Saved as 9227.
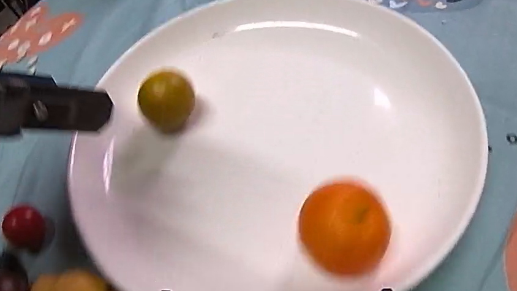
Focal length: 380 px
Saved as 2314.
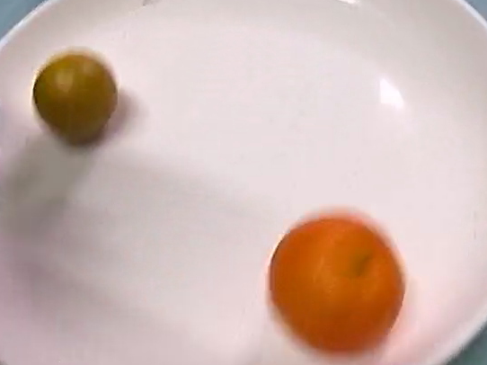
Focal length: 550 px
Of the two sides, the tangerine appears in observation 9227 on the right.
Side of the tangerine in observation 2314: right.
